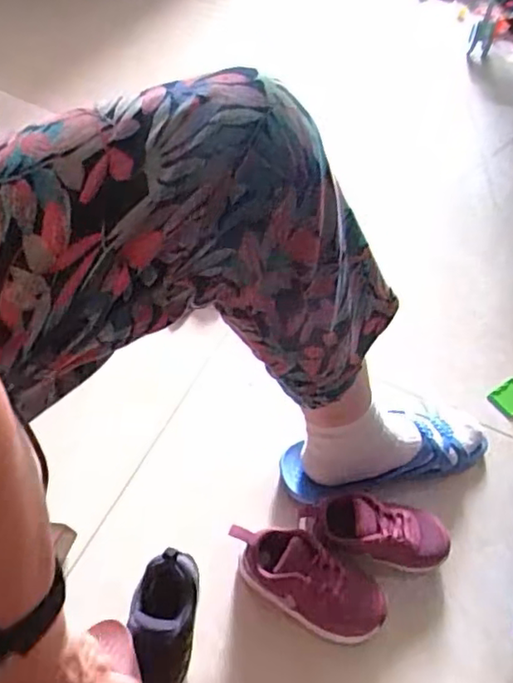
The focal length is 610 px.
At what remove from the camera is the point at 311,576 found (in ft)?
2.09

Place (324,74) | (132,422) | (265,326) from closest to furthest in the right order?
(265,326) → (132,422) → (324,74)

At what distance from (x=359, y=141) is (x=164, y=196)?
1388 millimetres

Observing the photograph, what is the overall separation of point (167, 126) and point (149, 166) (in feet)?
0.09

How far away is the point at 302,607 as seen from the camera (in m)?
0.64

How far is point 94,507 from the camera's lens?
0.73 meters

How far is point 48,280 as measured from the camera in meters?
0.37

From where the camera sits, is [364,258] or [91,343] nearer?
[91,343]

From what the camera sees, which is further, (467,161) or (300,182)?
(467,161)

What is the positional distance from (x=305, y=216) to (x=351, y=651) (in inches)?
18.90

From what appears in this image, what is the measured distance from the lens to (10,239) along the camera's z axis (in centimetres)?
36.4

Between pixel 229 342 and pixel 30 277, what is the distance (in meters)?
0.50

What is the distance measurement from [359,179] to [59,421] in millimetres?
1247

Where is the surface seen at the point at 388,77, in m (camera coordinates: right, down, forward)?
(0.350, -0.698, 1.603)

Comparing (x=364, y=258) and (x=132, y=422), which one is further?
(x=132, y=422)

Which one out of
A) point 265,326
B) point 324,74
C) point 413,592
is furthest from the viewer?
point 324,74

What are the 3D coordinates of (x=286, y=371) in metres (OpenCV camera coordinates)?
(0.028, 0.027, 0.560)

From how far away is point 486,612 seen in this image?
0.68m

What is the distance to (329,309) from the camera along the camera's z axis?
503 millimetres

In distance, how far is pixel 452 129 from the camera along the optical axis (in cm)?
161.0

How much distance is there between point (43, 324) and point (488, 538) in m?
0.59

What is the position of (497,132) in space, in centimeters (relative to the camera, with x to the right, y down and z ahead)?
(62.5, -54.3, 157.4)

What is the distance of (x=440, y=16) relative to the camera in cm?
154.1
